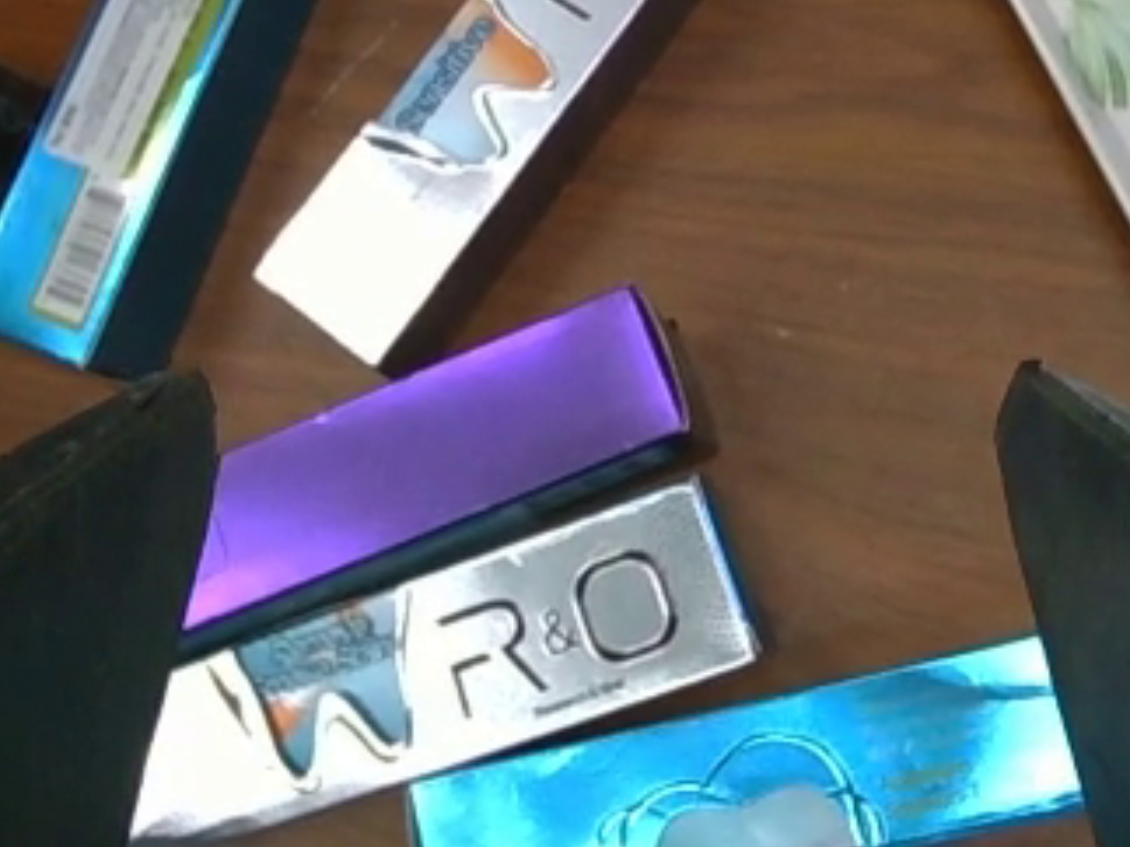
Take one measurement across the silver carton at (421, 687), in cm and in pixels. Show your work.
Actual size ≈ 4.6 cm
Endpoints: (388, 594), (451, 768)
Size in the image = sqrt((451 - 388)^2 + (768 - 594)^2) = 185 px
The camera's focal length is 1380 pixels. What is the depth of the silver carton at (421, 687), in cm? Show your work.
Distance = focal length * actual size / size in the image = 1380 * 4.6 / 185 = 34.3 cm
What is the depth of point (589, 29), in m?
0.380
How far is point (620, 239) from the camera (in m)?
0.406
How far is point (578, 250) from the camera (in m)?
0.407
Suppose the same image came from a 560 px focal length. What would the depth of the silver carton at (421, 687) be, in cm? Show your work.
Distance = focal length * actual size / size in the image = 560 * 4.6 / 185 = 13.9 cm
